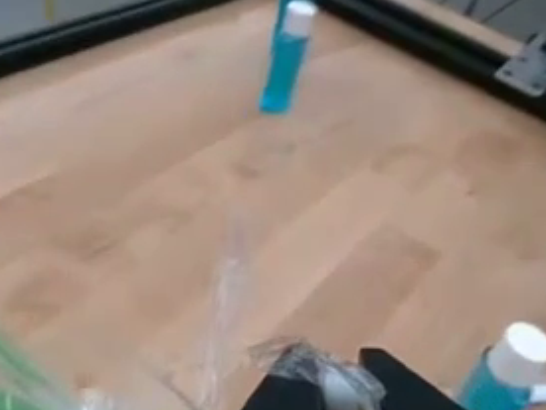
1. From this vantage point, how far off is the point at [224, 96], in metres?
roughly 0.569 m
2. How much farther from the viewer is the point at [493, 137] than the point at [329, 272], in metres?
roughly 0.198 m
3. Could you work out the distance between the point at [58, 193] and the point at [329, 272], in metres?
roughly 0.186 m
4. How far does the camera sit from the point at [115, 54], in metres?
roughly 0.582 m
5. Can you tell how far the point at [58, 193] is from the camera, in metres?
roughly 0.427 m
